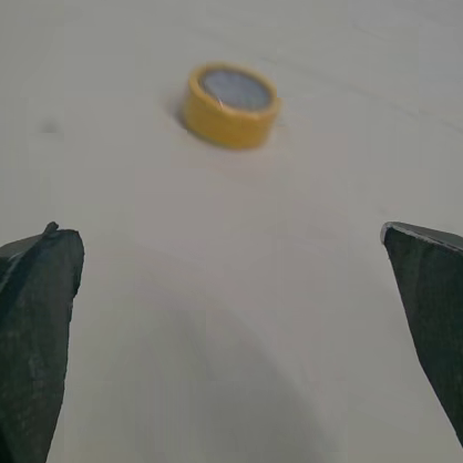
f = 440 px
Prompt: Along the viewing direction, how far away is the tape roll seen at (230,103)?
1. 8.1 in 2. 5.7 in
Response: 1

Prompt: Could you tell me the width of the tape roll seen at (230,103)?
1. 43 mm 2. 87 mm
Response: 1

